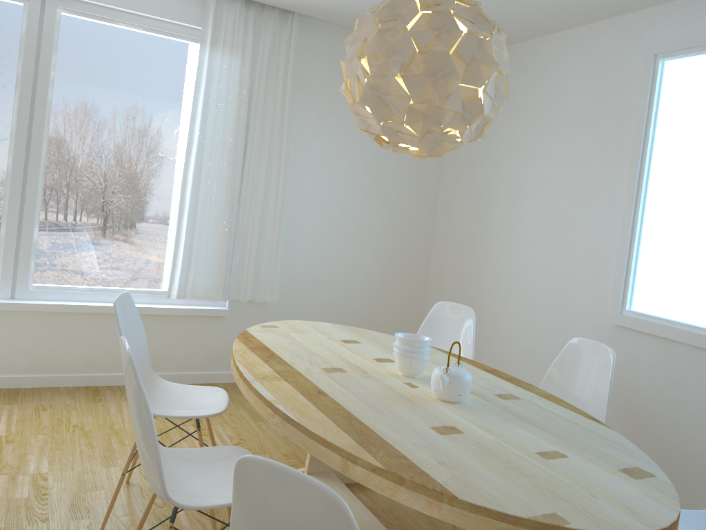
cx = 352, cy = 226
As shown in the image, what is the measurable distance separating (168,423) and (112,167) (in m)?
1.70

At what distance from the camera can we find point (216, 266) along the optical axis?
4.22 metres

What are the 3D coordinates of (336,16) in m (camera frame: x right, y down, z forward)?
(-0.12, -1.49, 4.32)

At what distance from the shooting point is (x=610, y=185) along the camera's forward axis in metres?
3.60

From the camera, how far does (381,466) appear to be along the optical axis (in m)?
1.56

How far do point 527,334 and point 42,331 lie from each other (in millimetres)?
3147

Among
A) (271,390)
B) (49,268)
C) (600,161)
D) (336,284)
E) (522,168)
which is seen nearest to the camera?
(271,390)

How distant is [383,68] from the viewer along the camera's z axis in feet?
6.74

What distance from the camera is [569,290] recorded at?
3.80 metres

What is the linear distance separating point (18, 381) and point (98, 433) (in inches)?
35.9

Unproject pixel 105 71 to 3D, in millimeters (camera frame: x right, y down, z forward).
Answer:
(-1621, -1013, 3992)

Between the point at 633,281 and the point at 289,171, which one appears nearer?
the point at 633,281

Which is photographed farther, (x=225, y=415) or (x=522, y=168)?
(x=522, y=168)

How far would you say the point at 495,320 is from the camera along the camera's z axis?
14.4 feet

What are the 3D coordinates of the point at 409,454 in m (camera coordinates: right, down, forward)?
(0.15, 0.62, 1.66)

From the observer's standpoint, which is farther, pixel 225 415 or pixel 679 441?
pixel 225 415

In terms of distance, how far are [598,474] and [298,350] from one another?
135 centimetres

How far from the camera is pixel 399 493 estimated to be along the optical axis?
4.97 ft

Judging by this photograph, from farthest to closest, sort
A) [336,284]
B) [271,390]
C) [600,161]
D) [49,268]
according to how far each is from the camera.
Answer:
[336,284] > [49,268] > [600,161] > [271,390]

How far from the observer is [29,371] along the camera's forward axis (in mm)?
3853

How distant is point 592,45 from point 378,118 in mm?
2315

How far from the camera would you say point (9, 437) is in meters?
3.12

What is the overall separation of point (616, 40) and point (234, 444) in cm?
323
